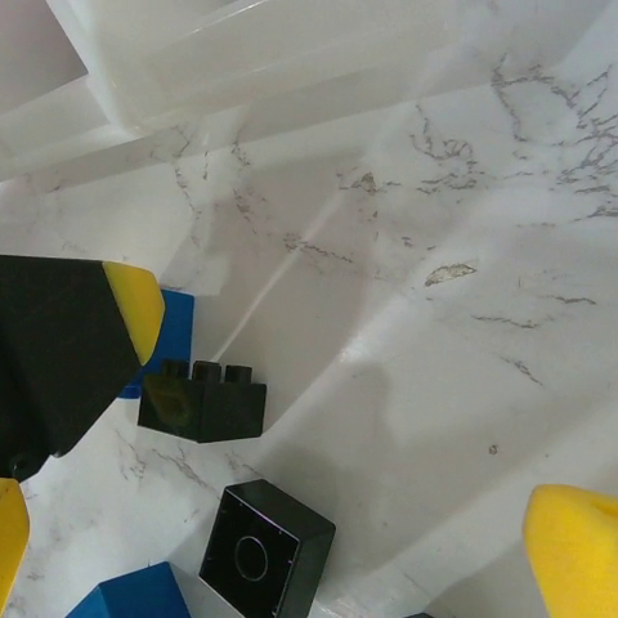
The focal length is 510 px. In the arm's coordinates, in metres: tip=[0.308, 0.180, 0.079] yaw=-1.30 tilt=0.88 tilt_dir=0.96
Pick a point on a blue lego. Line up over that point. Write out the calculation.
Blue lego: pixel (174, 344)
Where the gripper would land: (418, 476)
Error right in the picture ≈ -0.086 m
Error up in the picture ≈ 0.044 m
Picture right, in the arm's axes = (cos(yaw), sin(yaw)) = (cos(-1.30), sin(-1.30)) = (0.267, -0.964)
Picture up, in the arm's axes = (-sin(yaw), cos(yaw)) = (0.964, 0.267)
Move = error right · picture right + error up · picture up = -0.086 · (0.267, -0.964) + 0.044 · (0.964, 0.267) = (0.019, 0.095) m
New position = tip + move = (0.308, 0.180) + (0.019, 0.095) = (0.327, 0.275) m
Length of the move = √(0.019² + 0.095²) = 0.097 m
Lined up before the move (within 0.02 m)? 0.097 ≥ 0.02, so no
